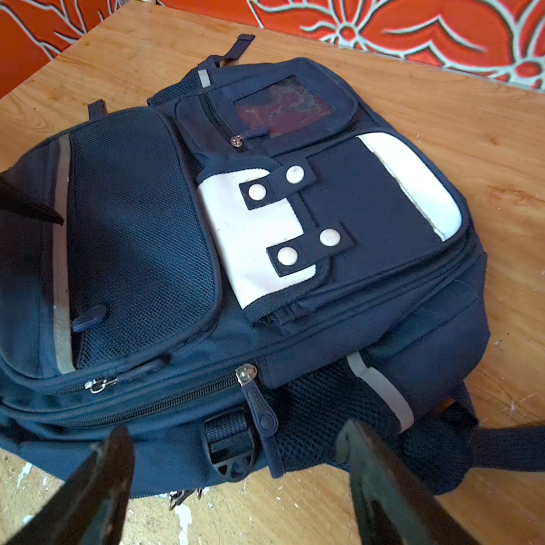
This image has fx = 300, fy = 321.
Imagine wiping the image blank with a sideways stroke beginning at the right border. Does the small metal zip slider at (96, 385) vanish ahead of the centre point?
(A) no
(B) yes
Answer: A
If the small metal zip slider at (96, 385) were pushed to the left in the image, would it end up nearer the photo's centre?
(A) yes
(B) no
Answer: B
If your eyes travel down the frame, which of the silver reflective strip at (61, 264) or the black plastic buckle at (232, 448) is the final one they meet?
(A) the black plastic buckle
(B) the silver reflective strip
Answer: A
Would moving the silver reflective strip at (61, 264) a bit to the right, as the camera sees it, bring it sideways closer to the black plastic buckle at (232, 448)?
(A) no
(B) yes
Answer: B
